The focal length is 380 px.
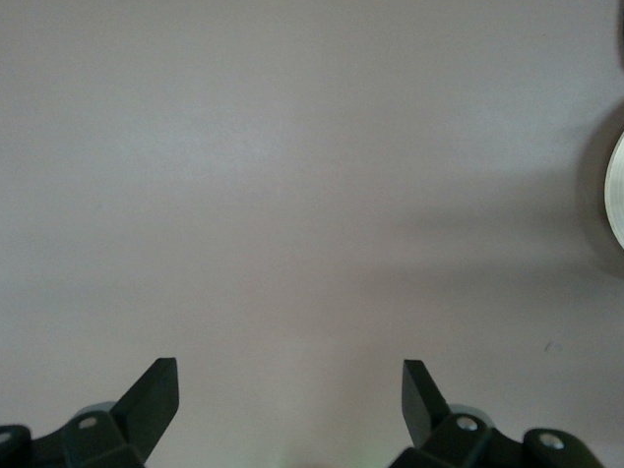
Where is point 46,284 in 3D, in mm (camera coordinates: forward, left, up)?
(644, 451, -86)

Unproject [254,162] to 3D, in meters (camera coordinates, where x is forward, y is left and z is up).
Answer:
(0.589, 0.089, 0.110)

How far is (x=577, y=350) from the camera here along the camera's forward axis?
604 mm

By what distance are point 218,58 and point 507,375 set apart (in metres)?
0.677

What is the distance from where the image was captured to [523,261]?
0.587m

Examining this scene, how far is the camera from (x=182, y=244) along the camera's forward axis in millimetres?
617

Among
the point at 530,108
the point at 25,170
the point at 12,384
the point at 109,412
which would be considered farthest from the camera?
the point at 12,384

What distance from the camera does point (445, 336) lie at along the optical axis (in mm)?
613

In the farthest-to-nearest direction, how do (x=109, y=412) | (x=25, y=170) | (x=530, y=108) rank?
(x=25, y=170)
(x=530, y=108)
(x=109, y=412)

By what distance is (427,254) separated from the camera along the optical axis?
0.594 metres

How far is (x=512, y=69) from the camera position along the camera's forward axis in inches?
21.48

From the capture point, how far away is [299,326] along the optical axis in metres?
0.626

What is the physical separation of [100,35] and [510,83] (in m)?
0.611

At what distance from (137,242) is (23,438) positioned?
0.559m

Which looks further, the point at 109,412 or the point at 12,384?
the point at 12,384

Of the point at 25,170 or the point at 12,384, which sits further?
the point at 12,384

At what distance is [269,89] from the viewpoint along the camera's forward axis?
0.571 m

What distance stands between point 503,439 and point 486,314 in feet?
1.810

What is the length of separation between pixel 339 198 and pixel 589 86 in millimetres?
392

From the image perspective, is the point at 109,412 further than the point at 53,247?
No

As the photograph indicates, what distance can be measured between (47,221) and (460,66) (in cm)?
69.1

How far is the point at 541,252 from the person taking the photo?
1.913 feet

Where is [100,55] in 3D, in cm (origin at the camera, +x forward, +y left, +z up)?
(57.9, 32.1, 27.1)
